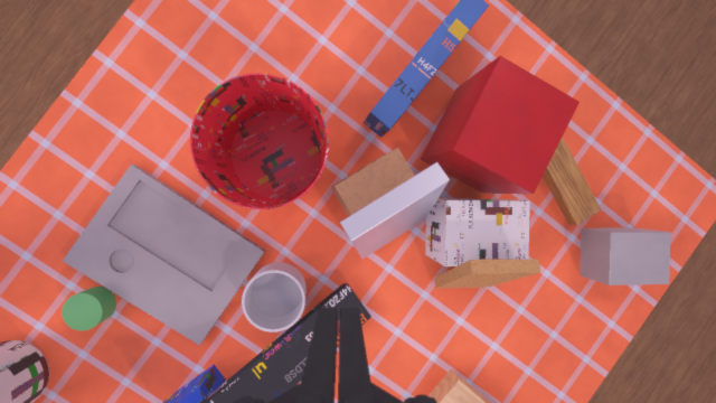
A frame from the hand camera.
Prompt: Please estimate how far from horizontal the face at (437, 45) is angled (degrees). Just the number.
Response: 0

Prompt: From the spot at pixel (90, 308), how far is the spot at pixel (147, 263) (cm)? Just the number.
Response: 6

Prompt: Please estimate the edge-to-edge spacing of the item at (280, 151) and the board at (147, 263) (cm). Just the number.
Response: 4

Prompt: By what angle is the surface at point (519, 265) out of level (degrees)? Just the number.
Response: 22

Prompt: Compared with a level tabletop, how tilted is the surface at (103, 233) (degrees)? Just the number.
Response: 0

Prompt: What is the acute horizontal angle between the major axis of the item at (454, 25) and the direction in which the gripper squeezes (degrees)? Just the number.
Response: 52

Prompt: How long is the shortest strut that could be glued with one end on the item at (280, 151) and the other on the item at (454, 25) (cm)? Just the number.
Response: 5

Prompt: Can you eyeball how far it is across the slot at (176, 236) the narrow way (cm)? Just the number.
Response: 5

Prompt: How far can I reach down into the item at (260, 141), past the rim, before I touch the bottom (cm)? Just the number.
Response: 10

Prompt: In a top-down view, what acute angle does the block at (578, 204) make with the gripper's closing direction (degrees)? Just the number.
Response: 59

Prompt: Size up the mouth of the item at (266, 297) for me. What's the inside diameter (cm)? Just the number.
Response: 5

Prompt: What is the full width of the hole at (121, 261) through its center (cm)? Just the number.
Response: 2

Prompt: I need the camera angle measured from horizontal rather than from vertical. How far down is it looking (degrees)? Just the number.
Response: 84

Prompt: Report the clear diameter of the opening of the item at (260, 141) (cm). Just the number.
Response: 10

